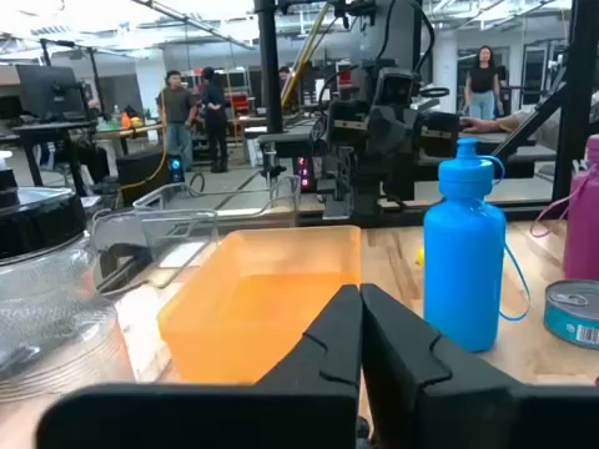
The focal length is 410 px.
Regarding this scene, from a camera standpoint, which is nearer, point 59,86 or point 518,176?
point 518,176

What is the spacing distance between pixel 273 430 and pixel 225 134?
4946mm

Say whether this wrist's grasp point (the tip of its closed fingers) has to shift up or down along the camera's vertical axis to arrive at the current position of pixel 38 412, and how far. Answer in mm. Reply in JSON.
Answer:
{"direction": "down", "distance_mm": 75}

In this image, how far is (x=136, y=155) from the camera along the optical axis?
181.17 inches

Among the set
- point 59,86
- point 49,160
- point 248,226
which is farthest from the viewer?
point 49,160

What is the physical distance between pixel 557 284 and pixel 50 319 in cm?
45.4

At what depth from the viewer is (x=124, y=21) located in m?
4.616

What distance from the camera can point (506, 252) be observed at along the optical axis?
1.935ft

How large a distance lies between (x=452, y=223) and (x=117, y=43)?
17.334ft

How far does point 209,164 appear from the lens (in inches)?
195.99

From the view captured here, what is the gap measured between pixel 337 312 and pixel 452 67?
15.120 ft

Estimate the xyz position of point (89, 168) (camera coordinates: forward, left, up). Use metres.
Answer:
(4.434, 2.236, 0.592)

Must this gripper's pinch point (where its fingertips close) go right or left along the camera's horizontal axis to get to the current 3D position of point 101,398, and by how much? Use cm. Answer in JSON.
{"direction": "left", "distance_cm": 3.4}

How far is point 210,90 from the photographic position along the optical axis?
4.652 meters

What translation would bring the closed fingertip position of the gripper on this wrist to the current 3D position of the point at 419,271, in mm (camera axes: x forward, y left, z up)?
(451, -153, -46)

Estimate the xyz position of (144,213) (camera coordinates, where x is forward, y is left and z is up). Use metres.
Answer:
(0.596, 0.223, 0.015)

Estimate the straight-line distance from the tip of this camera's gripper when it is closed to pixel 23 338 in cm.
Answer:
18.2

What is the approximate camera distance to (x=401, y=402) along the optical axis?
0.068 meters

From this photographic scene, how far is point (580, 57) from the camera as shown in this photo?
2.041 feet

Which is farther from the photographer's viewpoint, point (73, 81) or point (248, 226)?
point (73, 81)

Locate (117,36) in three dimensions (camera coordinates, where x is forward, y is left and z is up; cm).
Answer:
(467.5, 204.1, 212.0)

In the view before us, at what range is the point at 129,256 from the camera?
0.663 m

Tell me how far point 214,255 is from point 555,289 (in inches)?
15.34

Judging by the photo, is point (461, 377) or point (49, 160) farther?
point (49, 160)

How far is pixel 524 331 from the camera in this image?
39.9cm

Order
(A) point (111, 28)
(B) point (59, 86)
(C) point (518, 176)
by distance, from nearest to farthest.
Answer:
(C) point (518, 176)
(B) point (59, 86)
(A) point (111, 28)

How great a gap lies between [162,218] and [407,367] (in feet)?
1.881
